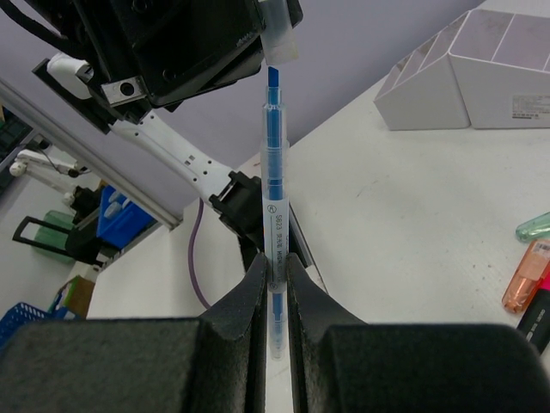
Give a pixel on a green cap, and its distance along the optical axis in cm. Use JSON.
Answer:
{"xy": [534, 225], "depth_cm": 36.6}

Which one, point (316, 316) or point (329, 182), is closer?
point (316, 316)

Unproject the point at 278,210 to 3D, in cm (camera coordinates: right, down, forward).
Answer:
(-0.1, -0.1, 12.5)

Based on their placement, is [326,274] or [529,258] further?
[326,274]

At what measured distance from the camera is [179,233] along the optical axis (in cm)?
82.4

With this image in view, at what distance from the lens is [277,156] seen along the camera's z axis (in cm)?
11.2

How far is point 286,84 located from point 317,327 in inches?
28.82

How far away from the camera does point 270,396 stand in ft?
1.416

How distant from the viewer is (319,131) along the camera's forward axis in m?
0.751

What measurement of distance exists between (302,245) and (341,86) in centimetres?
41.2

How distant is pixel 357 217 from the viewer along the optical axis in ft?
1.759

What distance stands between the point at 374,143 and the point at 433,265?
28.0cm

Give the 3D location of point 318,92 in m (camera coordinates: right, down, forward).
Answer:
(0.083, -0.270, 0.765)

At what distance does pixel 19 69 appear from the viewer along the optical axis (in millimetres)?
613

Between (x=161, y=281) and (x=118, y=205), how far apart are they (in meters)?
0.506

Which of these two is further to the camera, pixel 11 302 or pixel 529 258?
pixel 11 302

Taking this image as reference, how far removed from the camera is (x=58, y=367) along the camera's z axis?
0.032 m

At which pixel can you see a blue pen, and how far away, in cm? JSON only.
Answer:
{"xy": [275, 190], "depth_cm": 12.0}

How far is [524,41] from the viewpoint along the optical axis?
40.8cm
